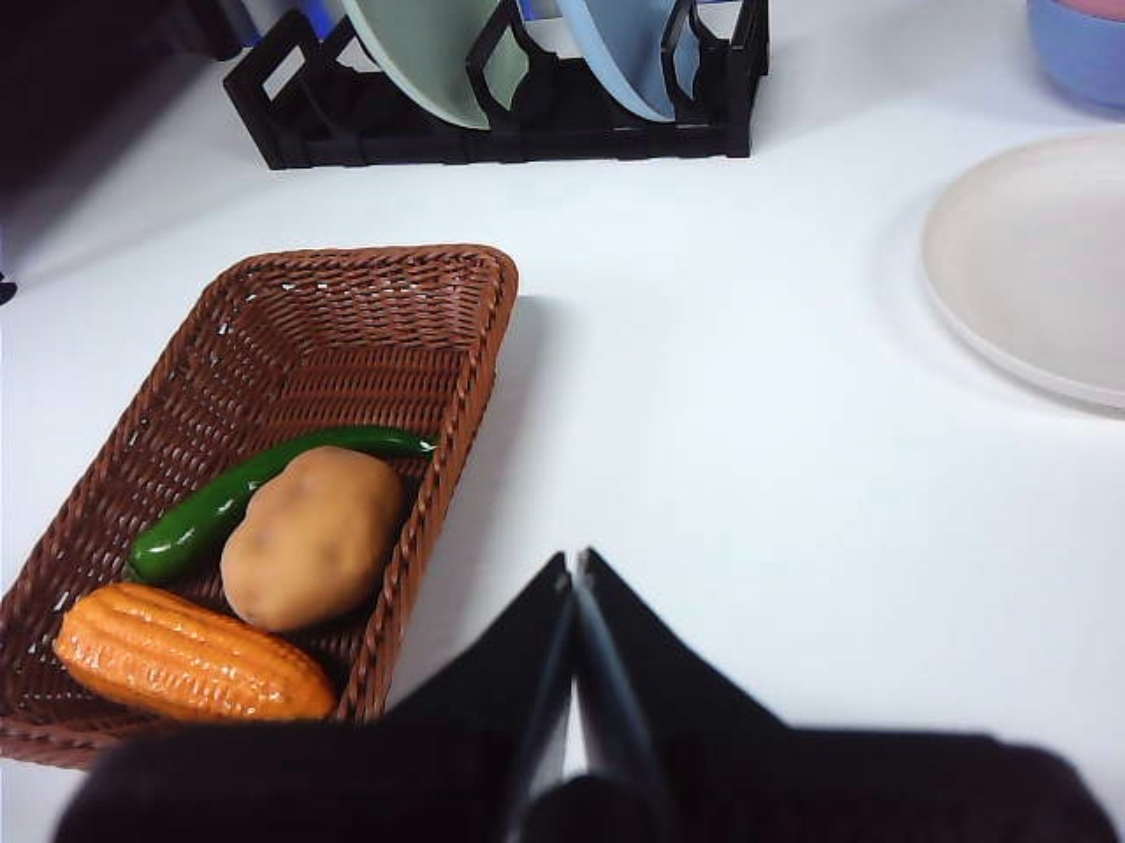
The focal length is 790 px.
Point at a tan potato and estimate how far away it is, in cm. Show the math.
Location: (306, 554)
Edge pixels: (269, 628), (358, 451)
Size in pixels = √((358 - 269)² + (628 - 451)²) = 198 px
Physical size ≈ 8.3 cm
Distance = focal length × physical size / size in pixels = 790 × 8.3 / 198 = 33.1 cm
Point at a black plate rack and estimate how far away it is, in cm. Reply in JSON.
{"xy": [338, 115], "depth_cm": 64.6}
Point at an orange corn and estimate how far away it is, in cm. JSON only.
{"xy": [146, 648], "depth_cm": 32.1}
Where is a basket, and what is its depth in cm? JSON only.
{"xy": [303, 341], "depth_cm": 49.1}
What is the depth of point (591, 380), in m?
0.45
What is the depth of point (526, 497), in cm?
40.9
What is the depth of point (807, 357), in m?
0.43
